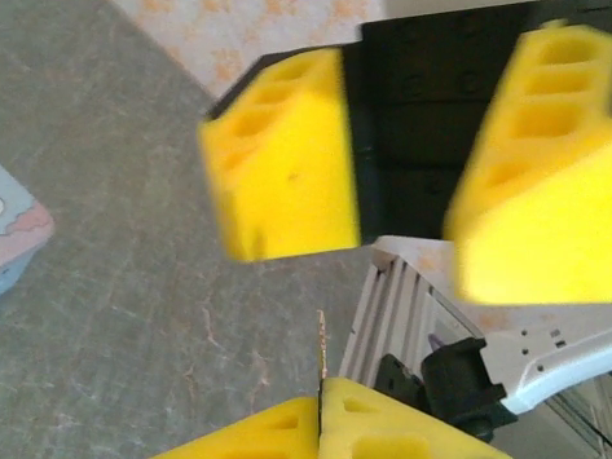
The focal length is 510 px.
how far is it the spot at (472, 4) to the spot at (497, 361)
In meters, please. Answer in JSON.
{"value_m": 0.384}

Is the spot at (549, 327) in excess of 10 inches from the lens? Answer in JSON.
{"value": true}

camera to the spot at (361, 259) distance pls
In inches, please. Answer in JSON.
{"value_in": 28.8}

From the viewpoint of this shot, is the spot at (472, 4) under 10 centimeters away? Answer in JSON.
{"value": false}

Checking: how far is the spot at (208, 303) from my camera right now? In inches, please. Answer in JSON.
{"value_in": 19.5}

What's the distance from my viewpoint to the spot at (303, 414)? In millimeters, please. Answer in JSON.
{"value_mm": 81}

